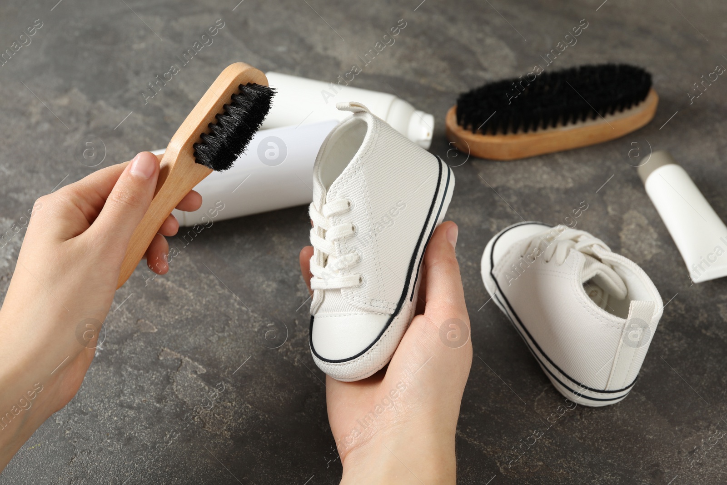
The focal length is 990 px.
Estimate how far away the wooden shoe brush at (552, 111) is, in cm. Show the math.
Edge pixels: (446, 132), (657, 93)
Physical size across the view: about 12.0 cm
Size in the image = sqrt((657 - 446)^2 + (132 - 93)^2) = 215 px
Depth = focal length * physical size / size in the image = 990 * 12.0 / 215 = 55.3 cm
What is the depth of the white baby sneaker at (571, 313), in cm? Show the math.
Edge pixels: (509, 226), (628, 393)
Physical size across the view: about 9.6 cm
Size in the image = sqrt((628 - 509)^2 + (393 - 226)^2) = 205 px
Depth = focal length * physical size / size in the image = 990 * 9.6 / 205 = 46.4 cm
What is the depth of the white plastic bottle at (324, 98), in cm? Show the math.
Edge pixels: (272, 101), (433, 120)
Physical size across the view: about 8.9 cm
Size in the image = sqrt((433 - 272)^2 + (120 - 101)^2) = 162 px
Depth = focal length * physical size / size in the image = 990 * 8.9 / 162 = 54.4 cm
